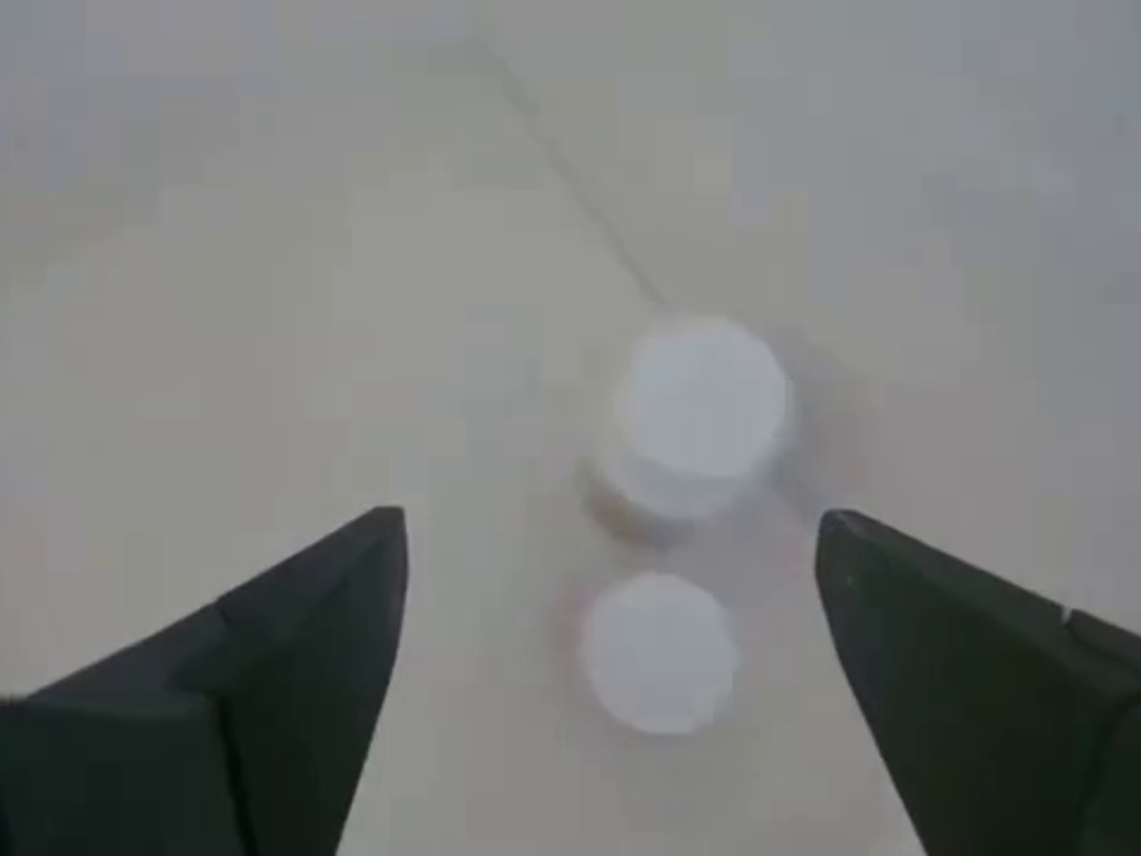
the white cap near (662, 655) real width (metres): 0.039
